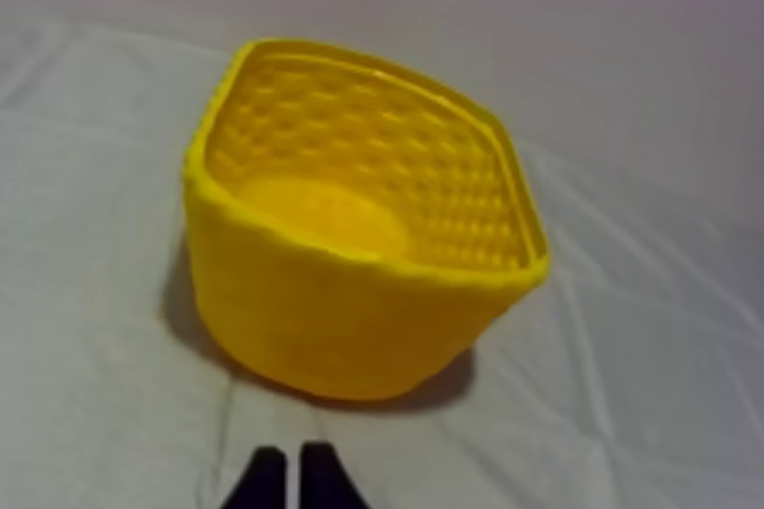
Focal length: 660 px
Q1. What's the actual width across the yellow basket at <358, 285>? Tell me briefly.
A1. The yellow basket at <358, 285> has a width of 158 millimetres.

